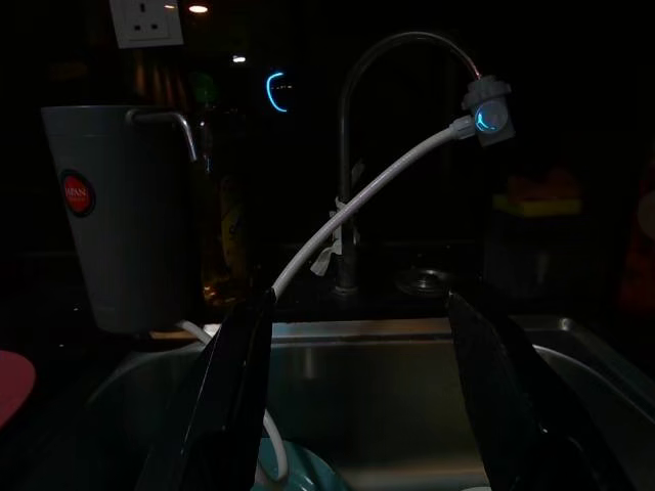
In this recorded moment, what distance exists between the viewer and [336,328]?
47.5cm

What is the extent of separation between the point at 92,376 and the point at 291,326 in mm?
205

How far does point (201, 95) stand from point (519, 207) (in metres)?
0.376

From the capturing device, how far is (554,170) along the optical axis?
492 millimetres

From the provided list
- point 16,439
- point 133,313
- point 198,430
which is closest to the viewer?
point 198,430

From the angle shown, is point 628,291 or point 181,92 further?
point 181,92

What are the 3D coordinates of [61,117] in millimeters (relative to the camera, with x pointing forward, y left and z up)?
(378, 243, 110)

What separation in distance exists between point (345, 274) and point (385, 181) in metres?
0.153

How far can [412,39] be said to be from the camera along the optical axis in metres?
0.401

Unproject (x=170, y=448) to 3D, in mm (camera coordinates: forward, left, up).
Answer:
(62, 24, -32)

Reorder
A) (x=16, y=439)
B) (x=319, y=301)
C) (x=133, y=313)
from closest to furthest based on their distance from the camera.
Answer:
1. (x=16, y=439)
2. (x=133, y=313)
3. (x=319, y=301)

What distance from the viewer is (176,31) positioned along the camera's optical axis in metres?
0.487

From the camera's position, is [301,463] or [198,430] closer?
[198,430]

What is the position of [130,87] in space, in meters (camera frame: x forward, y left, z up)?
(0.512, 0.244, 0.186)

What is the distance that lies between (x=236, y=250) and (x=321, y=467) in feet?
0.886

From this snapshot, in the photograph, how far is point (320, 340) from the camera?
1.529 ft

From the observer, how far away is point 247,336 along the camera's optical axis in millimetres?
82

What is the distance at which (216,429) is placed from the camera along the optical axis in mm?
64

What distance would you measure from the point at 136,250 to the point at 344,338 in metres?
0.239

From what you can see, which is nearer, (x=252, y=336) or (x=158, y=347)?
(x=252, y=336)

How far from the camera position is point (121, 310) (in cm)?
43.2

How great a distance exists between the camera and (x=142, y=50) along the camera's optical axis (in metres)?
0.495

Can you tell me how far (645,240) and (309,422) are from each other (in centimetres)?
40.9
